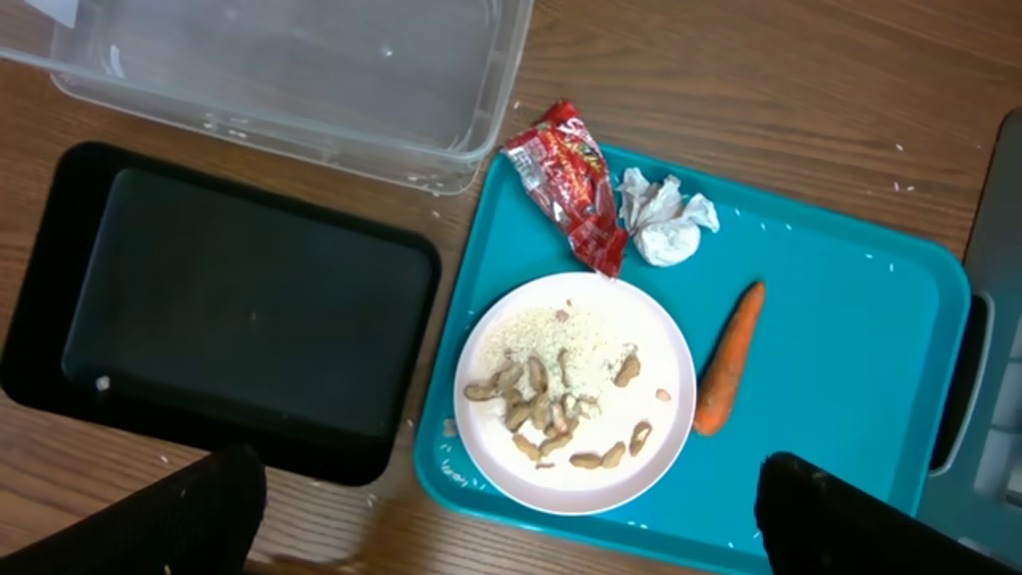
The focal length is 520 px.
1. what depth is the teal tray seen at (845, 398) at
[a] 81.7 cm
[b] 43.1 cm
[b] 43.1 cm
2. How broad is the red wrapper seen at (570, 189)?
[a] 5.5 cm
[b] 8.7 cm
[a] 5.5 cm
3. How far apart, point to point, are the black tray seen at (224, 304) and the food scraps seen at (543, 406)?
[a] 260.6 cm
[b] 55.4 cm
[c] 120.2 cm
[d] 25.6 cm
[d] 25.6 cm
4. Give the 3D distance separating the teal tray seen at (845, 398) and the red wrapper seen at (570, 189).
[a] 8.3 cm
[b] 15.6 cm
[c] 4.5 cm
[d] 29.2 cm
[d] 29.2 cm
5. Report the depth value at the carrot seen at (722, 360).
[a] 40.3 cm
[b] 22.3 cm
[c] 130.9 cm
[d] 72.6 cm
[a] 40.3 cm
